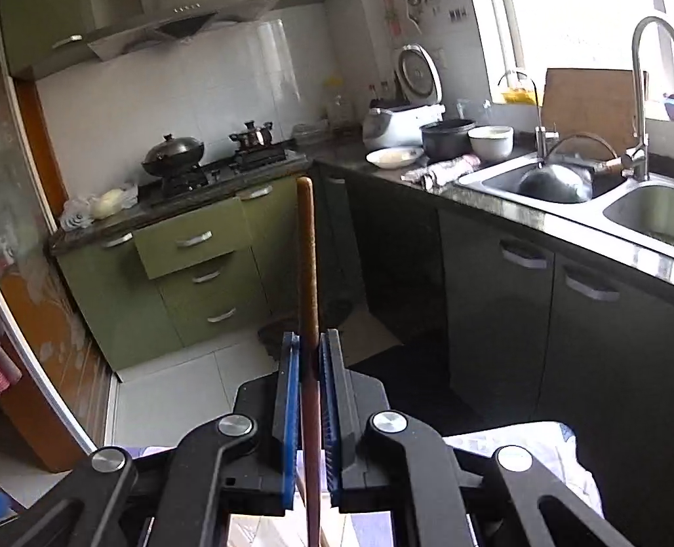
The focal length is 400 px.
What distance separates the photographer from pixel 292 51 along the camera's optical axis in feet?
6.910

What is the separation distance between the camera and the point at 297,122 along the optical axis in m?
2.269

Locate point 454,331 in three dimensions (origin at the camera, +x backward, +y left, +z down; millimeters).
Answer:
(-1235, -373, 184)

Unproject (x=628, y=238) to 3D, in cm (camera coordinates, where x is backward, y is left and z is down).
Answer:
(-60.2, -54.1, -5.4)

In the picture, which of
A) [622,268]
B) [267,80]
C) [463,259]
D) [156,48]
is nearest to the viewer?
[622,268]

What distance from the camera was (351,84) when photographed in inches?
86.01

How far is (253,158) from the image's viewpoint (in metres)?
1.929

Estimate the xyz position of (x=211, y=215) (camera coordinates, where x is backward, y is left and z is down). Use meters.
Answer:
(-1.616, 0.522, -0.239)

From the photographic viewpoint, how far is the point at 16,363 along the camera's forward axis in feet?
3.463

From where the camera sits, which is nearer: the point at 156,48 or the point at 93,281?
the point at 93,281

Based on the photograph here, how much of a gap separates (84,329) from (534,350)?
1870 mm

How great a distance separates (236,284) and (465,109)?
1.267m

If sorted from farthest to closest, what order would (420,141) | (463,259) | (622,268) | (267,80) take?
(267,80)
(420,141)
(463,259)
(622,268)

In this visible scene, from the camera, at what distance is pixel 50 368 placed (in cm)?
118.1

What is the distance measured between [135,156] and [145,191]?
0.779ft

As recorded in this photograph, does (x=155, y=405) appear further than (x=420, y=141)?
Yes

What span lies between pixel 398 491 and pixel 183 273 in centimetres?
181.5

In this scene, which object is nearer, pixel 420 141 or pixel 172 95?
pixel 420 141

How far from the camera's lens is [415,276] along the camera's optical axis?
4.433 ft

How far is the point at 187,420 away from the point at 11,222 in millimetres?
1101

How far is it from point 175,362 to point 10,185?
1.187 metres

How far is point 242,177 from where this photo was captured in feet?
5.659

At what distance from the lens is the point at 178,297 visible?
5.830ft
